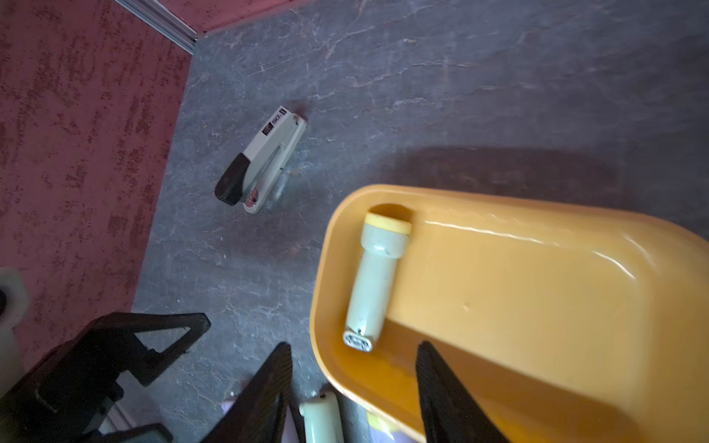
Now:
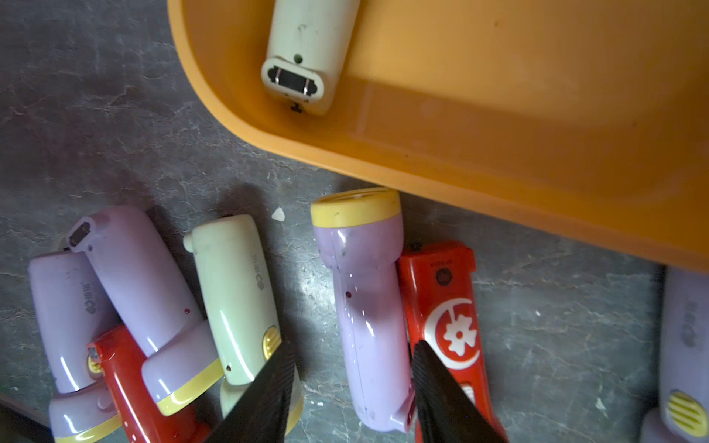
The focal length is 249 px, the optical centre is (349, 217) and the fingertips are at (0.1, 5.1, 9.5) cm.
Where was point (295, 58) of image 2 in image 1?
[358, 330]
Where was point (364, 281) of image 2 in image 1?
out of view
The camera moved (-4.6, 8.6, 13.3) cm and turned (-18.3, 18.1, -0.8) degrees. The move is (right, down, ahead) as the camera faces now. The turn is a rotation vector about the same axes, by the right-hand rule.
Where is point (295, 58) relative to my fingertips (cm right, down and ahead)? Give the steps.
Match in image 1: (358, 330)
Lens distortion: small, but non-square pixels can throw off triangulation
Depth by eye ≈ 11.0 cm
Right of the camera ≈ -2.4 cm
Down from the camera ≈ -6.5 cm
From the fingertips = (right, down, depth) - fingertips = (-2.4, -6.5, 11.0) - (0.1, 5.1, 9.5) = (-2.5, -11.6, 1.5) cm
Between the fingers? no
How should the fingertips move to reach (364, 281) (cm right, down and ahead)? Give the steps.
Match in image 1: out of view, so can't triangulate
Depth by eye ≈ 11.8 cm
Right of the camera = (x - centre x) * depth / focal length = (364 - 349) * 11.8 / 249 = 0.7 cm
Down from the camera = (y - centre y) * depth / focal length = (281 - 217) * 11.8 / 249 = 3.0 cm
From the fingertips = (right, down, depth) - fingertips = (0.7, 3.0, 11.8) - (0.1, 5.1, 9.5) = (0.6, -2.1, 2.3) cm
Between the fingers? no
